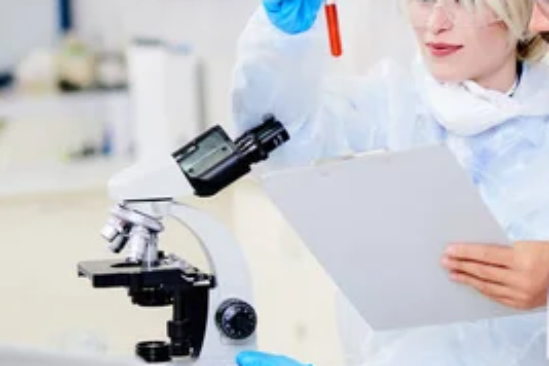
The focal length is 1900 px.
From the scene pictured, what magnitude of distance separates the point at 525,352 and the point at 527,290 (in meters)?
0.38

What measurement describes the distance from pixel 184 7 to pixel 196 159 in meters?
3.70

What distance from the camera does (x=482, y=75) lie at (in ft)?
9.00

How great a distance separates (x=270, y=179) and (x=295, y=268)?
212cm

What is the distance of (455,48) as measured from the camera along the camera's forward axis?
2.72 meters

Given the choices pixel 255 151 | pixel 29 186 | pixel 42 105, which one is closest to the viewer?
pixel 255 151

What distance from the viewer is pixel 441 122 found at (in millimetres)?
2758

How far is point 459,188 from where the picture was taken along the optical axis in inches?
89.0

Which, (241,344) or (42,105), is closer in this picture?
(241,344)

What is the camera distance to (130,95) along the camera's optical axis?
5789mm

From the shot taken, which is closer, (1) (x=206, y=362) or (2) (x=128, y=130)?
(1) (x=206, y=362)

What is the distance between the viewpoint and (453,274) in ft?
7.71

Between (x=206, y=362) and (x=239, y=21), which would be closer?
(x=206, y=362)

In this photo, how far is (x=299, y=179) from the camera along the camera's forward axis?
2273 millimetres

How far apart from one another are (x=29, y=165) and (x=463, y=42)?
337cm

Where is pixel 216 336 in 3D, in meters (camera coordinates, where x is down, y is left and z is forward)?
(0.20, 0.07, 2.43)

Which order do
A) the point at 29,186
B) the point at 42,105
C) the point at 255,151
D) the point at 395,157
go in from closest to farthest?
the point at 395,157
the point at 255,151
the point at 29,186
the point at 42,105

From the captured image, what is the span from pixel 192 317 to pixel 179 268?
0.24 ft

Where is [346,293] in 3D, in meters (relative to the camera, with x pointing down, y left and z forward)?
(0.14, -0.09, 2.46)

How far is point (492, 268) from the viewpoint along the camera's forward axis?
90.4 inches

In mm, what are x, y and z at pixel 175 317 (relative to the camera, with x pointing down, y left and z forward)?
(172, 126, 2439)

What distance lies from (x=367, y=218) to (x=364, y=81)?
0.69 meters

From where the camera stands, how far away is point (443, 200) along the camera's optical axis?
2.29 meters
